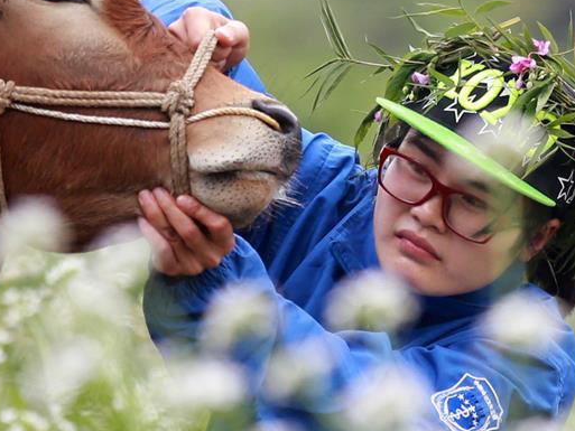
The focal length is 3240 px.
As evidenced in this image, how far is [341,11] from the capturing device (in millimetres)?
34682

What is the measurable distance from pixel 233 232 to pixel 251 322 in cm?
142

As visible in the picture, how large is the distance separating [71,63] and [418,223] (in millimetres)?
864

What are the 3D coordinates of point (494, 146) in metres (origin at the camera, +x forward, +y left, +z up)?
(6.74, -0.43, 0.14)

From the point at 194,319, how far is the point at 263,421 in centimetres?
24

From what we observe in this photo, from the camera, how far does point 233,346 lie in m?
6.09

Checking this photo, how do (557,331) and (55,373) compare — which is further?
(557,331)

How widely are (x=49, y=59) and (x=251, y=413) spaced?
86cm

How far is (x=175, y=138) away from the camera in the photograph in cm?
638

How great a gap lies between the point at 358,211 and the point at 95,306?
0.99 meters

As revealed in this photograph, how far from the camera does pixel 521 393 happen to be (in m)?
6.80

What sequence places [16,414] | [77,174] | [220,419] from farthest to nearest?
[16,414] > [77,174] > [220,419]

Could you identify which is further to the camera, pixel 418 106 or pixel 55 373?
pixel 418 106

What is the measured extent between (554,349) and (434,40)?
0.87 m

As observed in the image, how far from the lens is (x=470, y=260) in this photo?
6901mm

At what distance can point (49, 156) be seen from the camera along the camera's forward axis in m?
6.52

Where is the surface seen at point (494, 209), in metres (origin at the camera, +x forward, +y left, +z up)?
(6.78, -0.43, 0.01)

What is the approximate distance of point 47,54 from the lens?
6478mm

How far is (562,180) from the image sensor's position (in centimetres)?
696

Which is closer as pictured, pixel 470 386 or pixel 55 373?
pixel 55 373

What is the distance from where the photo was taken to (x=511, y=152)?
267 inches

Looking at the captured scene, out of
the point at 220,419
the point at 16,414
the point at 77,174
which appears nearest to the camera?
the point at 220,419

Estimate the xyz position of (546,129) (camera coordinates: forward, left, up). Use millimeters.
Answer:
(6865, -549, 183)
